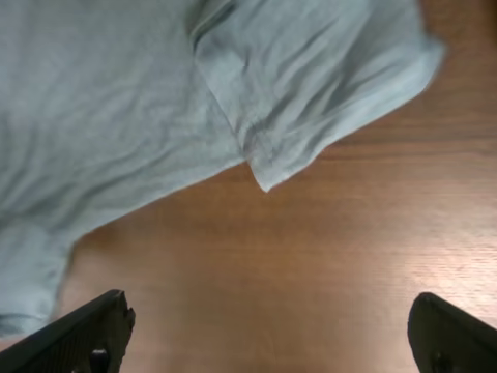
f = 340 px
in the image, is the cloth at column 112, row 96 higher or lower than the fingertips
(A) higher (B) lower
A
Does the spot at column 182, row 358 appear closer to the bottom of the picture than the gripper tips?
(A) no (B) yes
B
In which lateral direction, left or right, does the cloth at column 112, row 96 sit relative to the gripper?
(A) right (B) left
B
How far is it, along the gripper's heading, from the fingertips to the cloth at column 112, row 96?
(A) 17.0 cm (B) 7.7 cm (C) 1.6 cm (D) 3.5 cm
A
